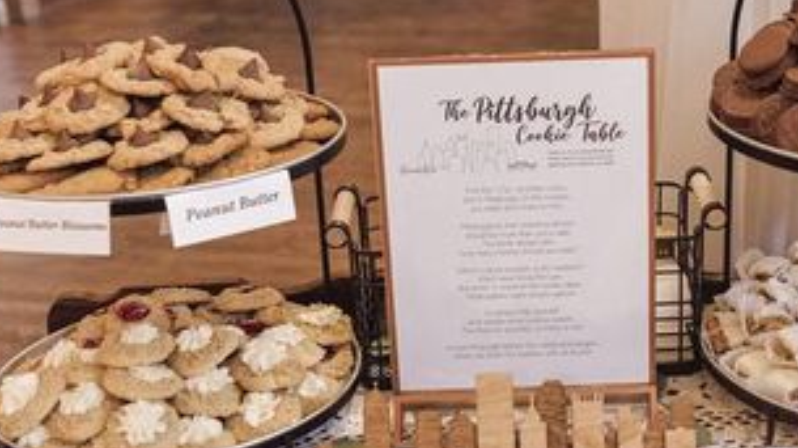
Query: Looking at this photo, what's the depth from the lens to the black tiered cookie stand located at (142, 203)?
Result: roughly 1.50 meters
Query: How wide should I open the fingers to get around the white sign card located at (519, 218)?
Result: roughly 0.21 meters
